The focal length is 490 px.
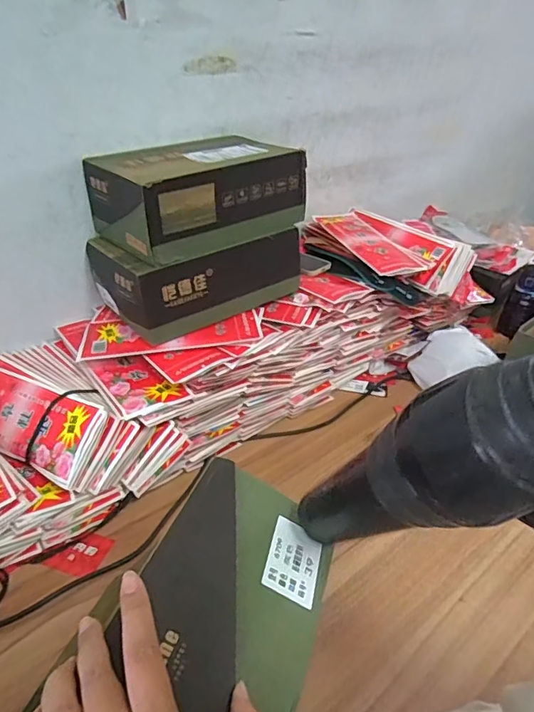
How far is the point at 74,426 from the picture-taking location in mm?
708

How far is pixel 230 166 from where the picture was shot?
74.3cm

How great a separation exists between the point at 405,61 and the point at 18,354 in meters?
1.084

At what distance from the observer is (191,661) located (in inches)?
12.13

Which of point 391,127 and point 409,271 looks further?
point 391,127

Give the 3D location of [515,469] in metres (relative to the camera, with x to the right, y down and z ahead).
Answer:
(0.127, 0.058, 0.252)

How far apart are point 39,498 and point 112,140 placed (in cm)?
58.8

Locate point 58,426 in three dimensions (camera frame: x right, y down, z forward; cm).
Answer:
(-30.6, 10.3, 72.2)

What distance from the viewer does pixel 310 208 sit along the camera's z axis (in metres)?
1.197

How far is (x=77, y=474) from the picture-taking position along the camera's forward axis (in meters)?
0.704

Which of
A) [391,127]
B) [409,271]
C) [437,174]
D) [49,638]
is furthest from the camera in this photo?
[437,174]

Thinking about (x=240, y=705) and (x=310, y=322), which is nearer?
(x=240, y=705)

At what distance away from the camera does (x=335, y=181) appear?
1.217 metres

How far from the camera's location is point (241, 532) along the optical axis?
39.8 cm

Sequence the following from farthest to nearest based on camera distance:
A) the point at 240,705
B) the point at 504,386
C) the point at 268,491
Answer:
the point at 268,491 → the point at 240,705 → the point at 504,386

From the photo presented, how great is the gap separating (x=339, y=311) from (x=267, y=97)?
1.485 ft

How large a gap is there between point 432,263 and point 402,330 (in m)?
0.161

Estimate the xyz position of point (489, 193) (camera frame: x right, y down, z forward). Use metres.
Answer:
(0.764, -0.558, 1.689)

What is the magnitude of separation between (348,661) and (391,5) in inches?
49.86

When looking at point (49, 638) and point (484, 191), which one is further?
point (484, 191)

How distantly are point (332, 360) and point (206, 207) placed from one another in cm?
42.5

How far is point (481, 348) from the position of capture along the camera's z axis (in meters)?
1.105

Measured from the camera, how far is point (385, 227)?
1.195 m
